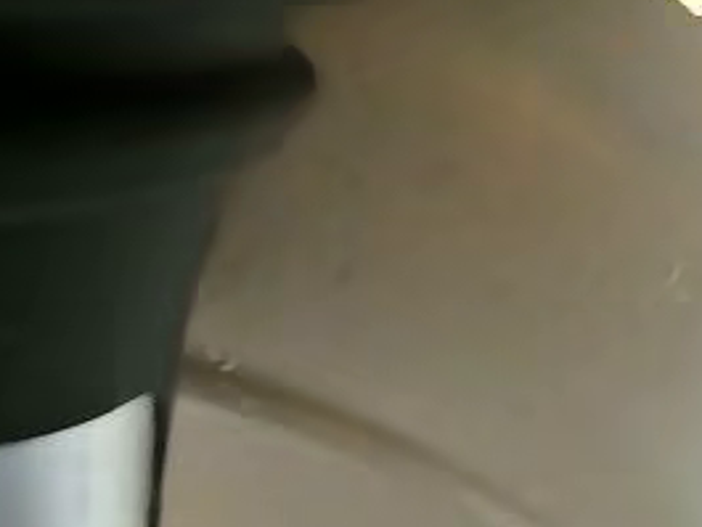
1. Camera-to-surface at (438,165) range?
7.5 cm
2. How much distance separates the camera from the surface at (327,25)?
7.3 cm
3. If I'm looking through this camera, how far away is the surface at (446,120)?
7.4 cm
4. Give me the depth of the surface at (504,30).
7.3 cm
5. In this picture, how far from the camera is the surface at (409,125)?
7.4 cm
